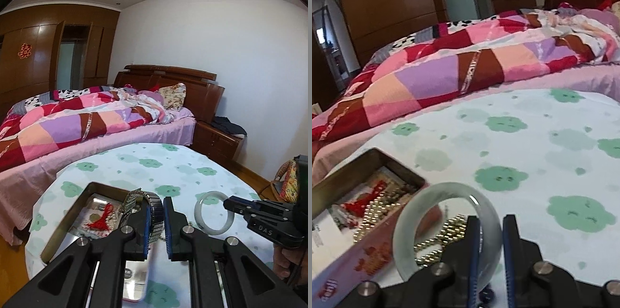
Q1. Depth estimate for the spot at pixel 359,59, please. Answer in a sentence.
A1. Along the camera's viewing axis, the spot at pixel 359,59 is 294.3 centimetres out.

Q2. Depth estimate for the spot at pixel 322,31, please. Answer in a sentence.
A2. Along the camera's viewing axis, the spot at pixel 322,31 is 333.3 centimetres out.

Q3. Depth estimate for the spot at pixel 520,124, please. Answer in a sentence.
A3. Along the camera's viewing axis, the spot at pixel 520,124 is 36.5 centimetres out.

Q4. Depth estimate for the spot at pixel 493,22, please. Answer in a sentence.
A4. Along the camera's viewing axis, the spot at pixel 493,22 is 119.3 centimetres out.

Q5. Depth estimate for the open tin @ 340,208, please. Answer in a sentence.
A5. Along the camera's viewing axis, the open tin @ 340,208 is 29.9 centimetres out.

